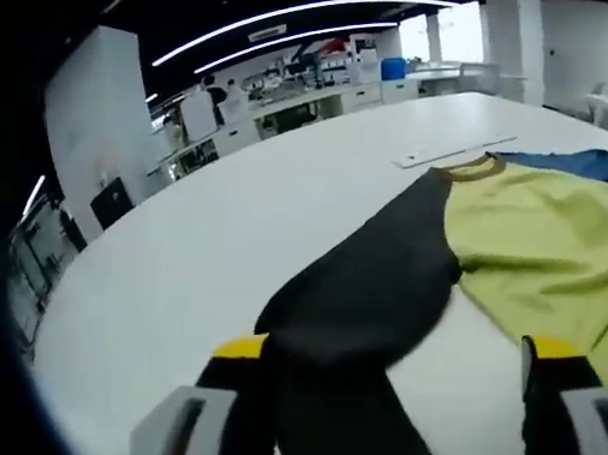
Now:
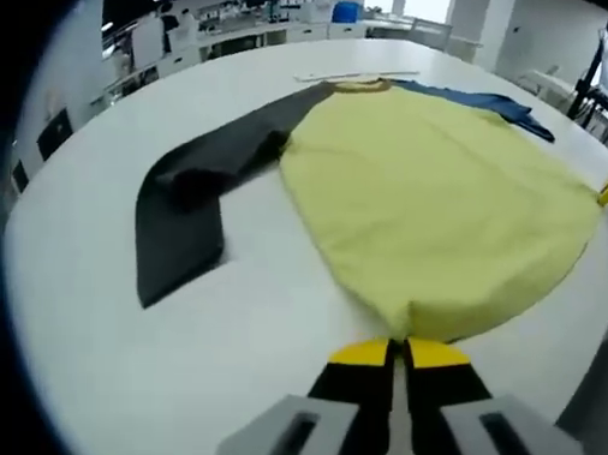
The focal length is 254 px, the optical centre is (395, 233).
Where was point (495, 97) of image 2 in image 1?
[596, 154]
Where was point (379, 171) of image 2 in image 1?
[563, 307]
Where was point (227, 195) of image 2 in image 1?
[396, 369]
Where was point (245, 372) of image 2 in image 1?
out of view
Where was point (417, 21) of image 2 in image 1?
[463, 65]
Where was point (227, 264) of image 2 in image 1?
out of view
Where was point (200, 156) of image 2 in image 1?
[325, 300]
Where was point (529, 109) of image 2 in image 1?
out of view
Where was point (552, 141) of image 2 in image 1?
out of view
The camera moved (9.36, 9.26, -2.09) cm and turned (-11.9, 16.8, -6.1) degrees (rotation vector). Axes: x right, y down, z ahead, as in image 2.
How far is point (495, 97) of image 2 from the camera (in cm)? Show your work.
Same point in image 1: (596, 154)
Lens distortion: too large to triangulate
Depth ≈ 48.3 cm
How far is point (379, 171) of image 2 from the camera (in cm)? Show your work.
Same point in image 1: (563, 307)
Lens distortion: too large to triangulate
Depth ≈ 23.6 cm
